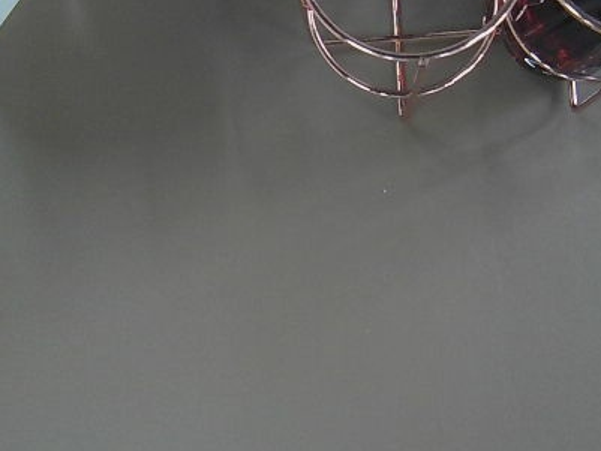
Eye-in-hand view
Tell me the distance from the viewpoint to pixel column 122, row 221. [m] Reply in plain English. The range from the camera to pixel column 122, row 221 is 0.381 m.
From the camera, how far is pixel column 427, row 156 (m)? Reply in plain English. Pixel column 427, row 156 lies at roughly 0.366 m from the camera.
how about pixel column 312, row 432, is it farther than 0.7 m from the camera
(Y/N) N
